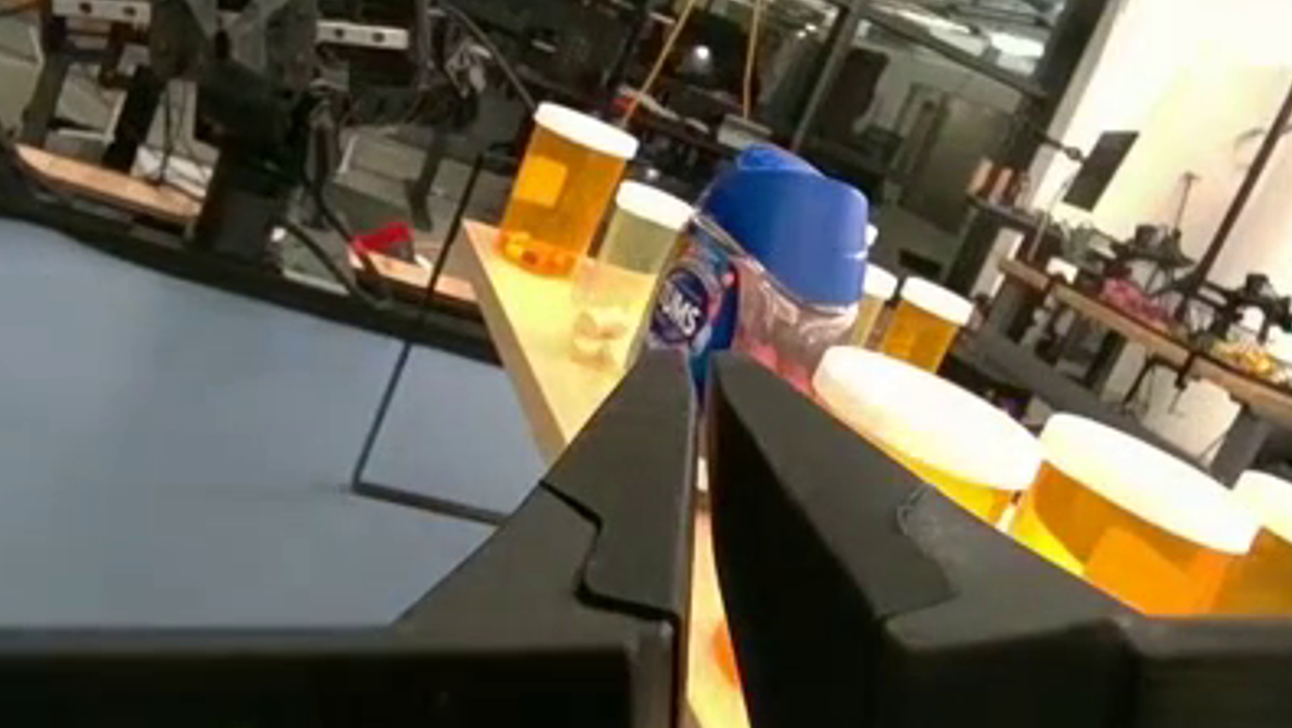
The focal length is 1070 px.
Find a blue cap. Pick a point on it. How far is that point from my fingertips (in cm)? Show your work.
Where the fingertips would meet: at (720, 415), depth ≈ 10.9 cm
Blue cap: at (794, 217), depth ≈ 29.5 cm
Forward = object depth - fingertip depth = 29.5 - 10.9 = 18.6 cm
Right of the fingertips ≈ 3.8 cm
Down from the fingertips ≈ -2.3 cm
Distance = √(forward² + right² + down²) = √(18.6² + 3.8² + (-2.3)²) = 19.1 cm
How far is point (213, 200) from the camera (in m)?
0.704
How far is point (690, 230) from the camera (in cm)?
30.9
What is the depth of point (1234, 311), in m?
3.183
